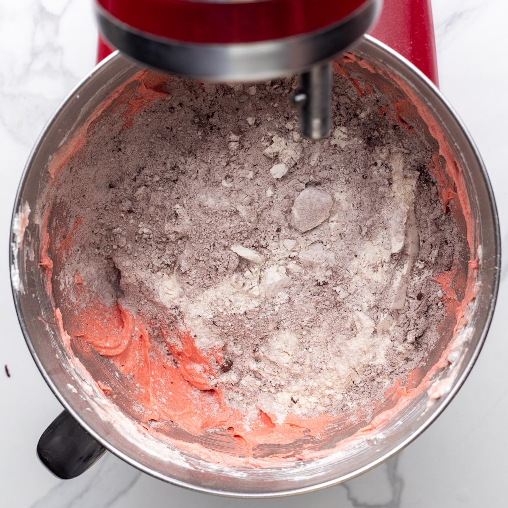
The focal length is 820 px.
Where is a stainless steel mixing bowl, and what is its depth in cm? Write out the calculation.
Position in the image: (188, 463)
Opposite edges: (24, 327), (497, 285)
Apparent span = sqrt((497 - 24)^2 + (327 - 285)^2) = 475 px
Real span: about 21.6 cm
Distance = focal length * real span / apparent span = 820 * 21.6 / 475 = 37.3 cm
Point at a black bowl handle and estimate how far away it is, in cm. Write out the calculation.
Position in the image: (68, 447)
Opposite edges: (46, 428), (88, 467)
Apparent span = sqrt((88 - 46)^2 + (467 - 428)^2) = 57 px
Real span: about 2.6 cm
Distance = focal length * real span / apparent span = 820 * 2.6 / 57 = 37.4 cm
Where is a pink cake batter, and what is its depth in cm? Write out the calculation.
Position in the image: (180, 341)
Opposite edges: (70, 353), (470, 237)
Apparent span = sqrt((470 - 70)^2 + (353 - 237)^2) = 416 px
Real span: about 20.9 cm
Distance = focal length * real span / apparent span = 820 * 20.9 / 416 = 41.2 cm
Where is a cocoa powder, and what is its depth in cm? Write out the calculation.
Position in the image: (267, 240)
Opposite edges: (78, 155), (441, 316)
Apparent span = sqrt((441 - 78)^2 + (316 - 155)^2) = 397 px
Real span: about 20.2 cm
Distance = focal length * real span / apparent span = 820 * 20.2 / 397 = 41.7 cm
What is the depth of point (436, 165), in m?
0.39
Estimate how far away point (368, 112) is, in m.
0.41
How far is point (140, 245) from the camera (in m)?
0.42
